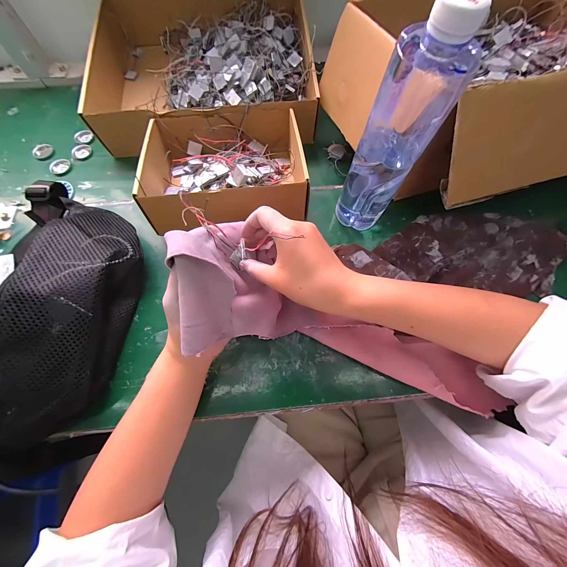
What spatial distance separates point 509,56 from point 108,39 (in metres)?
0.64

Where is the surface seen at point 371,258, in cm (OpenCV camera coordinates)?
(11.7, -3.3, 33.4)

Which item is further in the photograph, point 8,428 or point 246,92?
point 246,92

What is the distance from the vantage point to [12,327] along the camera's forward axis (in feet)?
0.75

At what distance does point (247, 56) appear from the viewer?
0.42 m

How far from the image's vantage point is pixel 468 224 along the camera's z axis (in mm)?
361

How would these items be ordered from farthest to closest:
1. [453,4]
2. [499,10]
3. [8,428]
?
[499,10]
[8,428]
[453,4]

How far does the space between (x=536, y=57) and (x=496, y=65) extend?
0.07 metres

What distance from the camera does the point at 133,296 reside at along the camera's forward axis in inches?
12.45

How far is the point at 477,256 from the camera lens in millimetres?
342

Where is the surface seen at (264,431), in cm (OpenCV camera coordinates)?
(-2.9, 21.8, 36.9)

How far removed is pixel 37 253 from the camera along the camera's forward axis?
261mm

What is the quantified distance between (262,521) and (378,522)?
0.552ft

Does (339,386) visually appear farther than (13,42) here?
No

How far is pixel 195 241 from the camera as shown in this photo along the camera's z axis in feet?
0.71

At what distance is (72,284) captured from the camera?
0.26 meters

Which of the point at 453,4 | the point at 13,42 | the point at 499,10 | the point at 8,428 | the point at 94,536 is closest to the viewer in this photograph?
the point at 453,4

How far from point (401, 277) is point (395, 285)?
10.8 cm

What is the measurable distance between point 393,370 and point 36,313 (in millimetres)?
362

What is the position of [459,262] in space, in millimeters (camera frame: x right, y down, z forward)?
(237, -29, 339)

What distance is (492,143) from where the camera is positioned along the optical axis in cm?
26.7

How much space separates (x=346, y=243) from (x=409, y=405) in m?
0.28

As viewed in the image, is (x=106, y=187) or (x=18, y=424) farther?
(x=106, y=187)
